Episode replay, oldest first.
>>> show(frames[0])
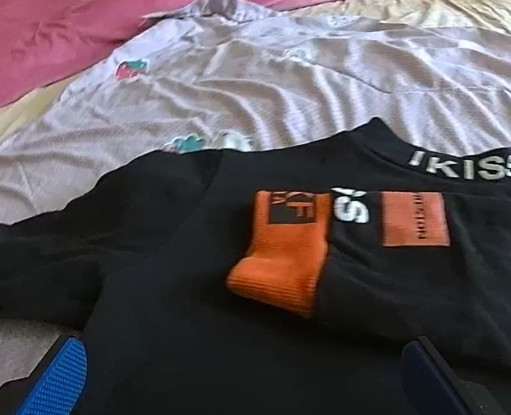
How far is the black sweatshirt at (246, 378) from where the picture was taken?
7.3 inches
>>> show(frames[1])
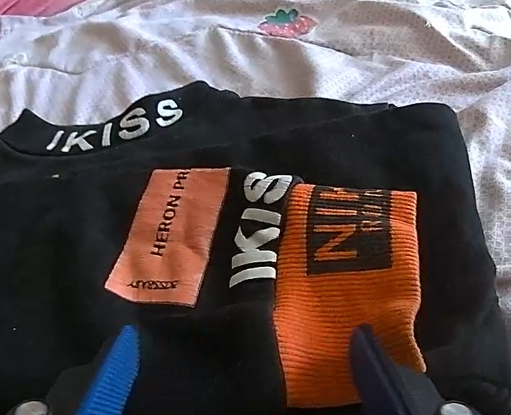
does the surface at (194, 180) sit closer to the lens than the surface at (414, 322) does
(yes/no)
no
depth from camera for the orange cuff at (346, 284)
5.3 inches
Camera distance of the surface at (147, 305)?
5.9 inches
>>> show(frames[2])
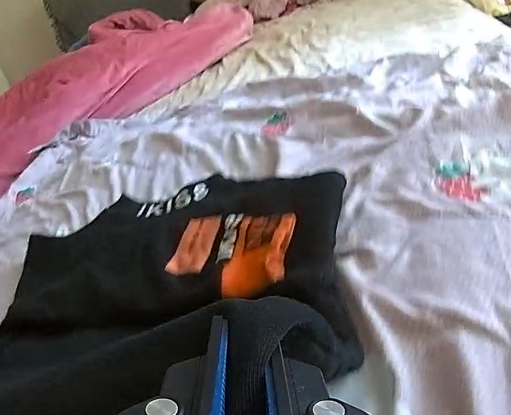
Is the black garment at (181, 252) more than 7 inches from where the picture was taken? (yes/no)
yes
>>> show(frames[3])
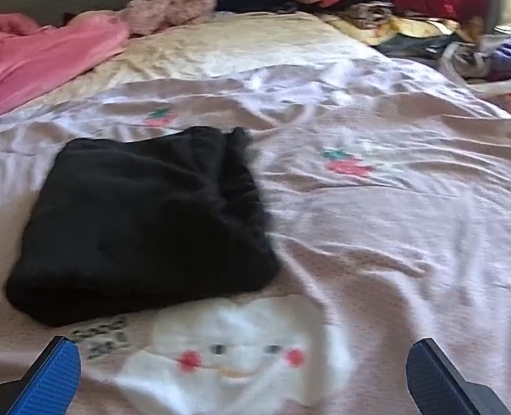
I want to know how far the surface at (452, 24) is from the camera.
62.2 inches
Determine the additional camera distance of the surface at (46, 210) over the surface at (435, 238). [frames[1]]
1.4 inches
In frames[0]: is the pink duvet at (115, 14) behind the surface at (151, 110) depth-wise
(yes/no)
yes
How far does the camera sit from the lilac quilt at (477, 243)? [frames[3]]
12.4 inches
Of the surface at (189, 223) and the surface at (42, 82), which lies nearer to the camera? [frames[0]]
the surface at (189, 223)
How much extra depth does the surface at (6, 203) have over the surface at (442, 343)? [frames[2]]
21.5 inches
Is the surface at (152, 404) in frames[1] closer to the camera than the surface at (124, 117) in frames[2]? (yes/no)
yes
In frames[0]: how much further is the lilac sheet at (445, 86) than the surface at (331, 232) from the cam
5.4 inches
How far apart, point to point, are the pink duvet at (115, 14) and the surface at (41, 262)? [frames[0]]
24.7 inches
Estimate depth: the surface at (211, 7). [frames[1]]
16.0 inches
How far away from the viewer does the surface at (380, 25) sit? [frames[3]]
61.4 inches
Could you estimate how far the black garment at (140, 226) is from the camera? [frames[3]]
11.6 inches
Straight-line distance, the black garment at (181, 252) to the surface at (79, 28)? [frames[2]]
91.0 inches
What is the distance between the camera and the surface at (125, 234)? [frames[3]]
11.4 inches
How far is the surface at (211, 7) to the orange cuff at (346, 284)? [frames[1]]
14.7 inches
